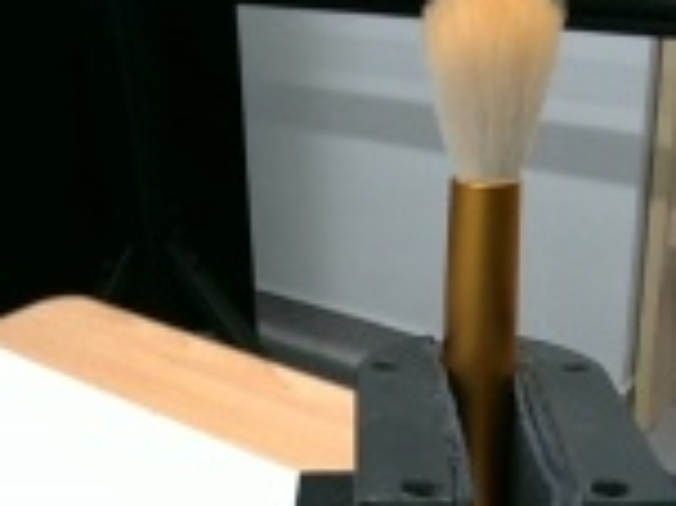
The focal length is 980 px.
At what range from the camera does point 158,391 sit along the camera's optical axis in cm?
52.4

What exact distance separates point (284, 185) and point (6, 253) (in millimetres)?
505

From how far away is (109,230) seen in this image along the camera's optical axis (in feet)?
5.43

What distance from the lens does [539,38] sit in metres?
0.10

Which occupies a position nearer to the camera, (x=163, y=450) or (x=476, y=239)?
(x=476, y=239)

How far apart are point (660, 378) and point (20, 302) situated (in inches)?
40.95

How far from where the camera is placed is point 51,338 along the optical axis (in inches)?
23.33

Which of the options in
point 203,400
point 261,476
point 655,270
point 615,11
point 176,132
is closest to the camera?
point 261,476

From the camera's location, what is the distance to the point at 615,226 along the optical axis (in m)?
1.43

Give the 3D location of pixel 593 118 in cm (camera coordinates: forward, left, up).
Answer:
(139.6, -36.5, 18.9)

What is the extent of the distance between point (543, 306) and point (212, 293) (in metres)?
0.54

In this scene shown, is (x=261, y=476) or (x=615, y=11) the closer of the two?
(x=261, y=476)

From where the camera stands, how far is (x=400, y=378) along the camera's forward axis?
0.339 ft

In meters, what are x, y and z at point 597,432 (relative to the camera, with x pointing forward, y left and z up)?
(0.087, -0.024, -0.016)

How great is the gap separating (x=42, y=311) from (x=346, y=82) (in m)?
1.09

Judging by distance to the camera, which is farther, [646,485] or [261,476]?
[261,476]

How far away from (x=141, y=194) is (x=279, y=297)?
43.8 cm

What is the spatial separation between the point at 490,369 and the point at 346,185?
1.62 meters

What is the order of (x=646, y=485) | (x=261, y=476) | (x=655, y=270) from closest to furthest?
(x=646, y=485) < (x=261, y=476) < (x=655, y=270)

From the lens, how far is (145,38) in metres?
1.50

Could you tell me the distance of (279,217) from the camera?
6.065 feet

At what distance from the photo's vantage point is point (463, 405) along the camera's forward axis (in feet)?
0.34

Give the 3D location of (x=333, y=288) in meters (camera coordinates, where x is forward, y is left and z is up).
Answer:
(1.819, 0.006, -0.070)
